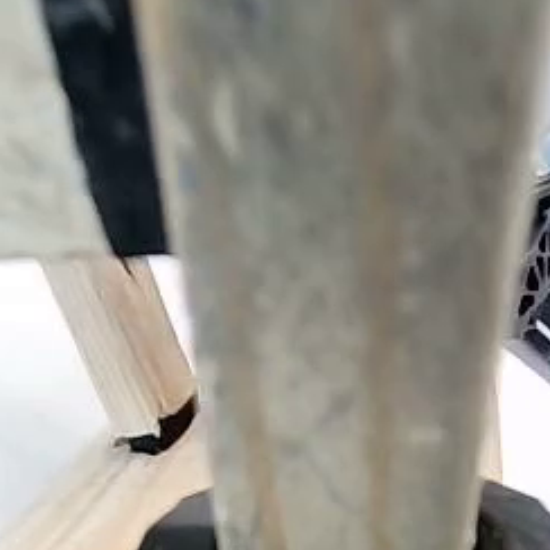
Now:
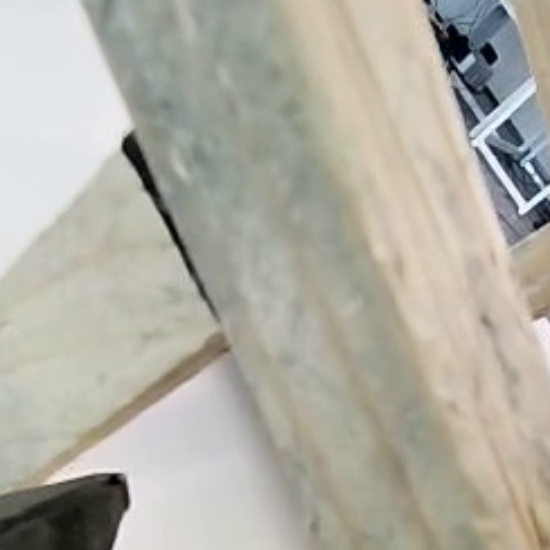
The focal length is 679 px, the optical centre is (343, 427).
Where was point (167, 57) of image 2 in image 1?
moved
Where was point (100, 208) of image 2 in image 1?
moved
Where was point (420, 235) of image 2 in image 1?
moved
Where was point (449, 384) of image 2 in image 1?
moved
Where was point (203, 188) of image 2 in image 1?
moved
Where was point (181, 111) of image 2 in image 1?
moved
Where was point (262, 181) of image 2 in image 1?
moved
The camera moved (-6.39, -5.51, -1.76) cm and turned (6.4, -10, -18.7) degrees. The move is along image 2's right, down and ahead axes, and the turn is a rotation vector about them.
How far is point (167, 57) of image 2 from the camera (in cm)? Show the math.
Same point in image 1: it moved, so can't triangulate
Depth by eye ~ 6.8 cm
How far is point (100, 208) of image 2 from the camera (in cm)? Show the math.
Same point in image 1: it moved, so can't triangulate
Depth by eye ~ 9.5 cm
